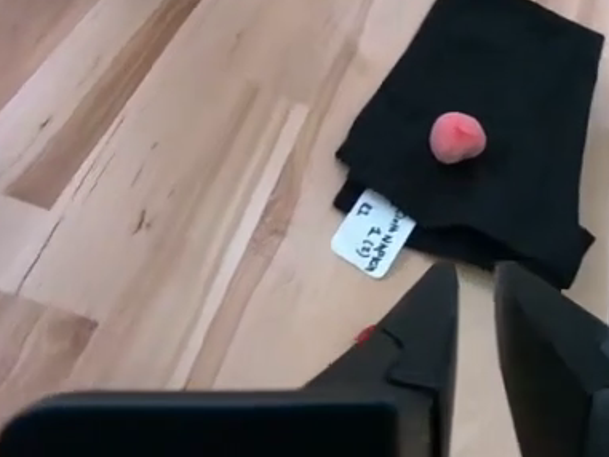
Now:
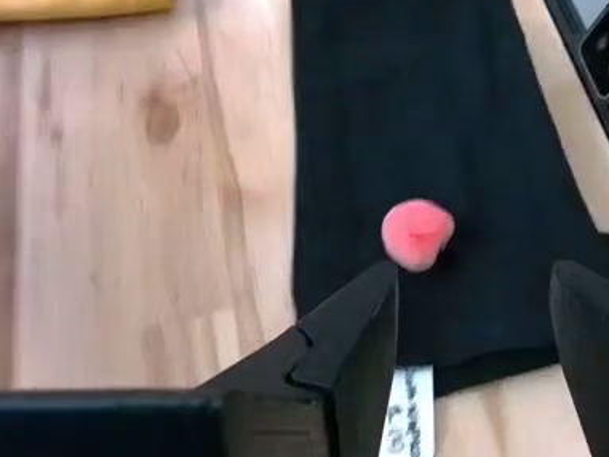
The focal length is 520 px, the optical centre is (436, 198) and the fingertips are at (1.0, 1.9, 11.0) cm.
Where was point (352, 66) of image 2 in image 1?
[471, 27]
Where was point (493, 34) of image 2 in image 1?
[575, 64]
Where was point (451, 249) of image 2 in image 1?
[472, 164]
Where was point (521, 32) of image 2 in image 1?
[595, 77]
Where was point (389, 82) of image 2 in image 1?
[489, 50]
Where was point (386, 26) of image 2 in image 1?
[506, 19]
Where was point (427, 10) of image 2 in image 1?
[540, 27]
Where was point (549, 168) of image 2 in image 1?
[567, 160]
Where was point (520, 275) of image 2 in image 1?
[510, 202]
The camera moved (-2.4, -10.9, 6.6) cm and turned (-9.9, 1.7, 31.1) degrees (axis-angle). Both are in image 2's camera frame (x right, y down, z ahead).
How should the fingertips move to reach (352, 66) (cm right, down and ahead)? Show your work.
In image 1: (471, 27)
Lens distortion: small
Without the rotation = (471, 27) rotated by (9.9, -1.7, -31.1) degrees = (333, -64)
Disparity in y = -64 − 66 = -130 px
Pixels from centre = -64 − 198 = -262 px
Depth = (focal length × move down − pixels from centre × move ahead) ÷ disparity = (520 × (-10.9) − (-262) × 6.6) ÷ (-130) = (-5668 − (-1729.2)) ÷ (-130) = -3938.8 ÷ (-130) = 30.3 cm
Right of the camera = (x − centre x) × depth ÷ focal length = (352 − 436) × 30.3 ÷ 520 = -4.9 cm
Down from the camera = (y − centre y) × depth ÷ focal length = (66 − 198) × 30.3 ÷ 520 = -7.7 cm
From the fingertips = (right, down, depth) − fingertips = (-4.9, -7.7, 30.3) − (1.0, 1.9, 11.0) = (-5.9, -9.6, 19.3) cm
Between the fingers? no
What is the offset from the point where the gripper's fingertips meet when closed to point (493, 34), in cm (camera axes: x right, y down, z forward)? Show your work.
In image 1: (575, 64)
Lens distortion: small
Without the rotation = (575, 64) rotated by (9.9, -1.7, -31.1) degrees = (449, -86)
Disparity in y = -86 − 34 = -120 px
Pixels from centre = -86 − 198 = -284 px
Depth = (focal length × move down − pixels from centre × move ahead) ÷ disparity = (520 × (-10.9) − (-284) × 6.6) ÷ (-120) = (-5668 − (-1874.4)) ÷ (-120) = -3793.6 ÷ (-120) = 31.6 cm
Right of the camera = (x − centre x) × depth ÷ focal length = (493 − 436) × 31.6 ÷ 520 = 3.5 cm
Down from the camera = (y − centre y) × depth ÷ focal length = (34 − 198) × 31.6 ÷ 520 = -10.0 cm
From the fingertips = (right, down, depth) − fingertips = (3.5, -10.0, 31.6) − (1.0, 1.9, 11.0) = (2.5, -11.9, 20.6) cm
Between the fingers? no
